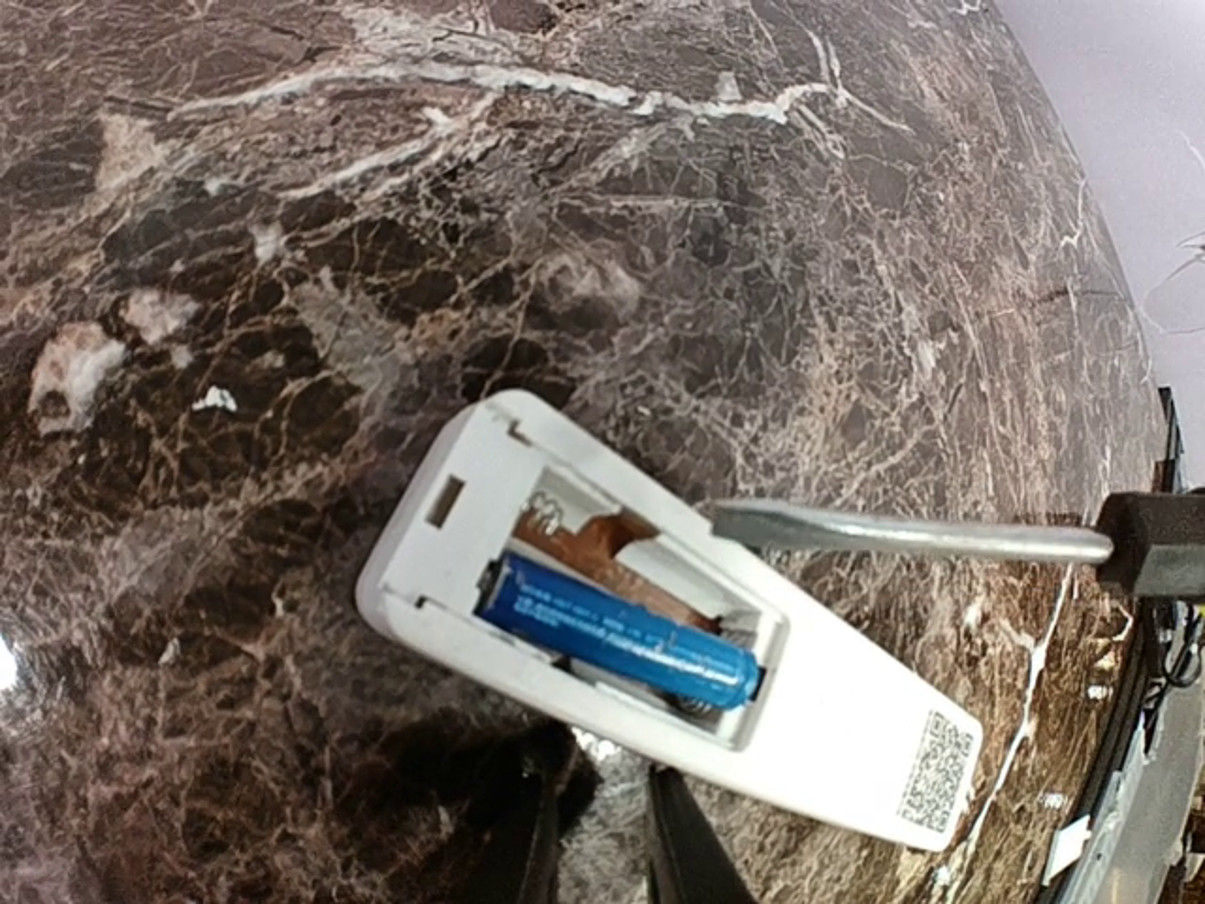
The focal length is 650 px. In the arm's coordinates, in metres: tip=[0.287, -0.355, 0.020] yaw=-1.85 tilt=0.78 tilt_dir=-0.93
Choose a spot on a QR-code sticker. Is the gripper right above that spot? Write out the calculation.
QR-code sticker: pixel (938, 767)
Spot straight below the gripper: (602, 796)
Gap right in the image ≈ 0.083 m
Gap up in the image ≈ -0.014 m (as if seen from straight overhead; perspective puts the point's pixel above the landing spot)
Image right, in the arm's axes = (cos(yaw), sin(yaw)) = (cos(-1.85), sin(-1.85)) = (-0.276, -0.961)
Image up, in the arm's axes = (-sin(yaw), cos(yaw)) = (0.961, -0.276)
Move = gap right × image right + gap up × image up = 0.083 × (-0.276, -0.961) + (-0.014) × (0.961, -0.276) = (-0.036, -0.076) m
Goal = tip + move = (0.287, -0.355) + (-0.036, -0.076) = (0.251, -0.431) m
Length of the move = √((-0.036)² + (-0.076)²) = 0.084 m
Lined up (within 0.02 m)? 0.084 ≥ 0.02, so no
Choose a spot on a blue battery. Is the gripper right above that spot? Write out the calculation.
Blue battery: pixel (546, 607)
Spot straight below the gripper: (602, 796)
Gap right in the image ≈ -0.015 m
Gap up in the image ≈ 0.032 m
Image right, in the arm's axes = (cos(yaw), sin(yaw)) = (cos(-1.85), sin(-1.85)) = (-0.276, -0.961)
Image up, in the arm's axes = (-sin(yaw), cos(yaw)) = (0.961, -0.276)
Move = gap right × image right + gap up × image up = -0.015 × (-0.276, -0.961) + 0.032 × (0.961, -0.276) = (0.035, 0.006) m
Goal = tip + move = (0.287, -0.355) + (0.035, 0.006) = (0.322, -0.349) m
Length of the move = √(0.035² + 0.006²) = 0.036 m
Lined up (within 0.02 m)? 0.036 ≥ 0.02, so no
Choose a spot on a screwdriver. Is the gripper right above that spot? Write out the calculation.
Screwdriver: pixel (1143, 545)
Spot straight below the gripper: (602, 796)
Gap right in the image ≈ 0.026 m
Gap up in the image ≈ 0.035 m
Image right, in the arm's axes = (cos(yaw), sin(yaw)) = (cos(-1.85), sin(-1.85)) = (-0.276, -0.961)
Image up, in the arm's axes = (-sin(yaw), cos(yaw)) = (0.961, -0.276)
Move = gap right × image right + gap up × image up = 0.026 × (-0.276, -0.961) + 0.035 × (0.961, -0.276) = (0.026, -0.035) m
Goal = tip + move = (0.287, -0.355) + (0.026, -0.035) = (0.313, -0.390) m
Length of the move = √(0.026² + (-0.035)²) = 0.044 m
Lined up (within 0.02 m)? 0.044 ≥ 0.02, so no
